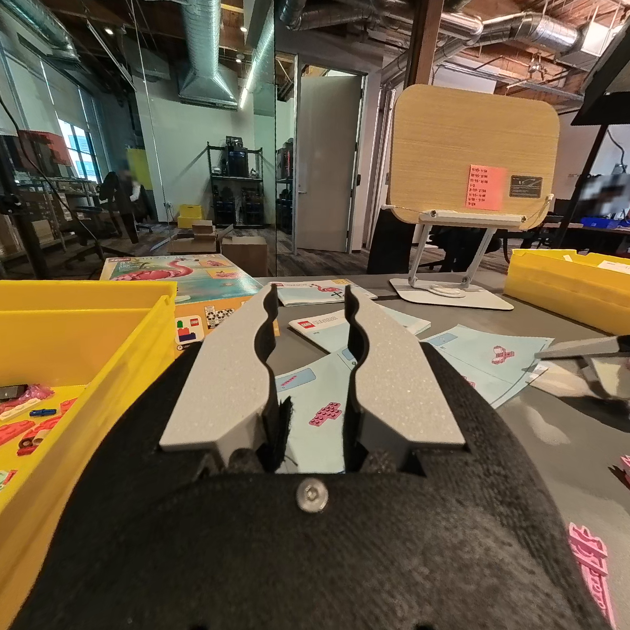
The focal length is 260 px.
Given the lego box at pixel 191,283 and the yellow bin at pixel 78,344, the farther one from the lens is the lego box.
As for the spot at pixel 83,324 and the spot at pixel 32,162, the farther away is the spot at pixel 32,162.
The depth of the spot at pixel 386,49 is 3.53 m.
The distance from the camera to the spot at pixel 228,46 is 4.13 m.
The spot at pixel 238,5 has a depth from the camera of 3.41 m.
